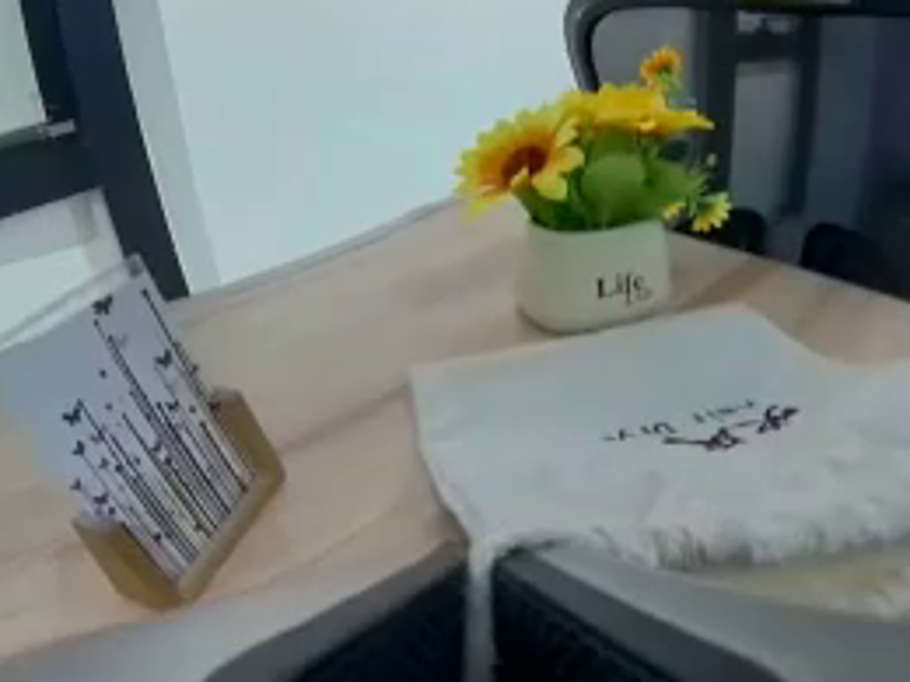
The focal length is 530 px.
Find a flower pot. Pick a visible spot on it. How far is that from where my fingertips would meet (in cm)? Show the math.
Where the fingertips would meet: pixel (494, 513), depth ~ 11.0 cm
Flower pot: pixel (610, 274), depth ~ 37.3 cm
Forward = object depth - fingertip depth = 37.3 - 11.0 = 26.3 cm
Right of the fingertips ~ 10.2 cm
Down from the fingertips ~ -5.1 cm
Straight-line distance = sqrt(forward**2 + right**2 + down**2) = sqrt(26.3**2 + 10.2**2 + (-5.1)**2) = 28.7 cm
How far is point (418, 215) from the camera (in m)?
0.70
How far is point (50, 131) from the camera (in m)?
0.60
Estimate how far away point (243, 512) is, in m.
0.26
